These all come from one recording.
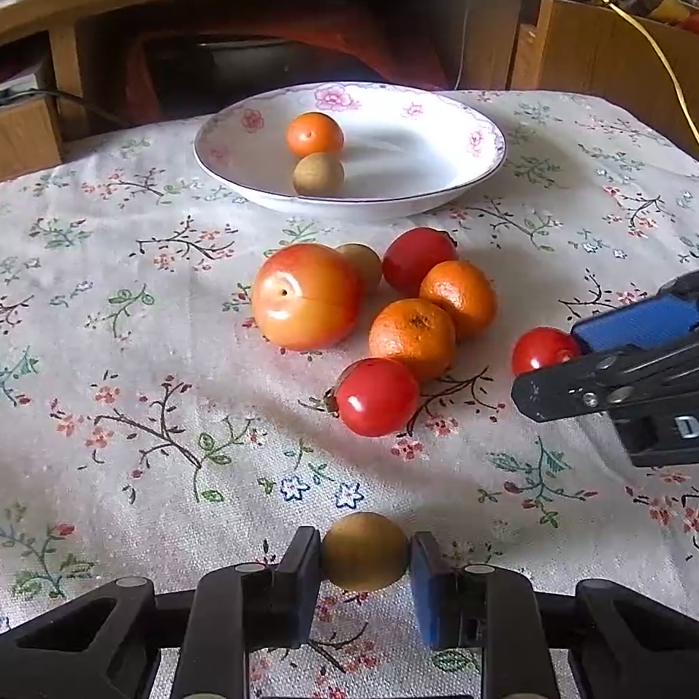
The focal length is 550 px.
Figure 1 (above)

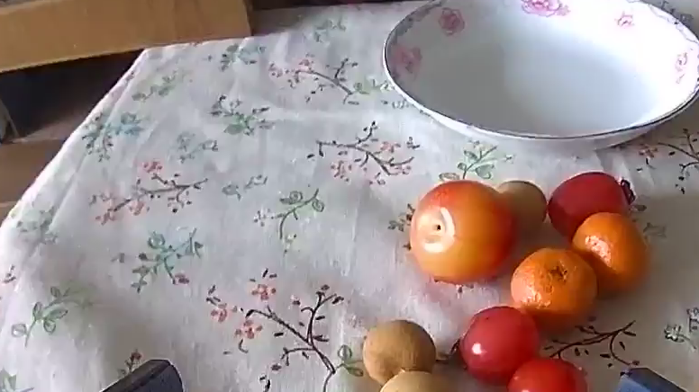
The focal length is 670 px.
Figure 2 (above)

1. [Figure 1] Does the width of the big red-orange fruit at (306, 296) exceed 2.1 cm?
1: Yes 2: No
1
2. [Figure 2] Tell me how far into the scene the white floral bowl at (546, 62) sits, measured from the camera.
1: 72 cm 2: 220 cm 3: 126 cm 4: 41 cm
4
